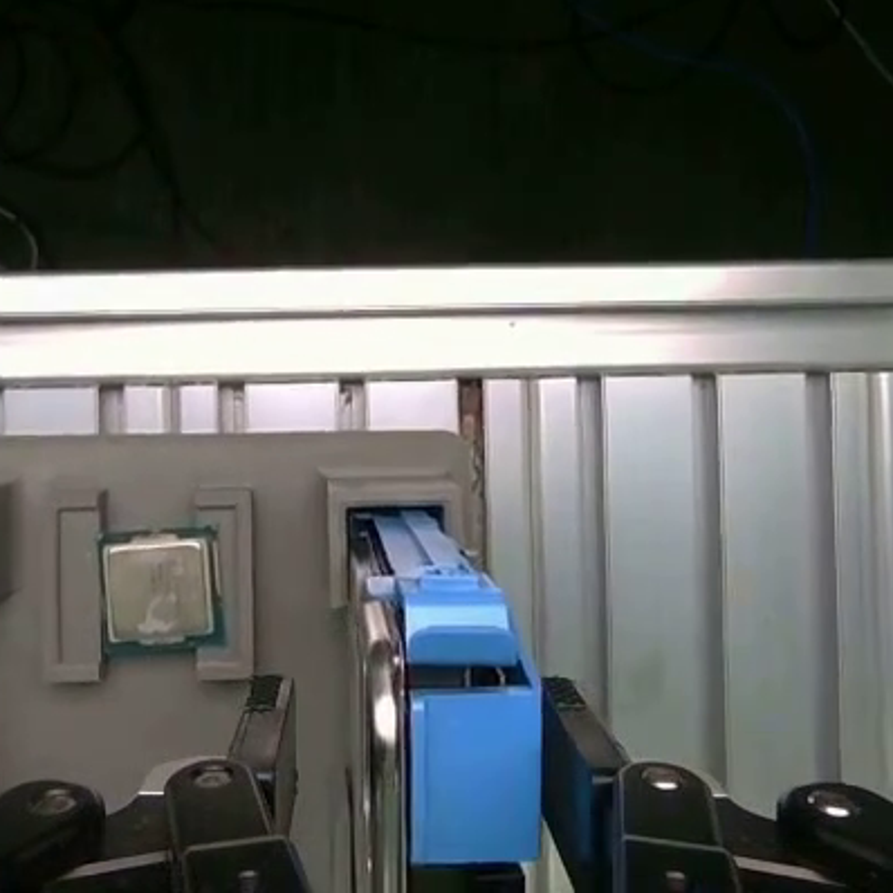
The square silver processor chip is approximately 3.5 cm in width.
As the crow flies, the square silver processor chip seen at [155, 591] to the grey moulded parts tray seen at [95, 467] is 4.4 cm.
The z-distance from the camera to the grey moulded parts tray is 28.4 cm.
